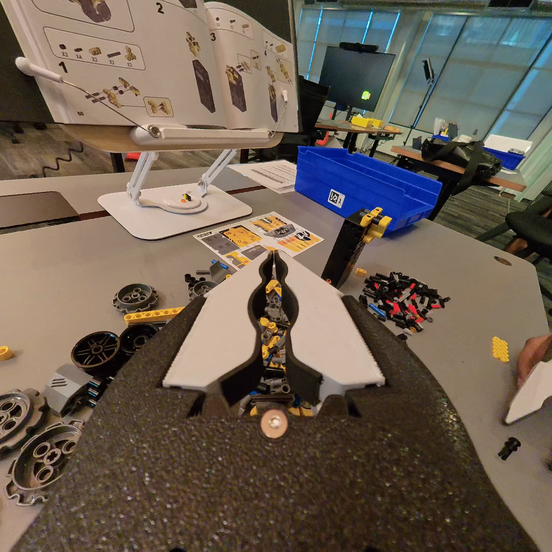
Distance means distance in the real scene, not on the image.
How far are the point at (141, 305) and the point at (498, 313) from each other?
490 mm.
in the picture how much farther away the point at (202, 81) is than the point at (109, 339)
82 mm.
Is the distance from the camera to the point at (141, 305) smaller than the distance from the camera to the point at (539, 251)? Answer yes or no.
Yes.
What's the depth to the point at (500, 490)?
173 mm.
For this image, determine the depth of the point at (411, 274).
395 mm.
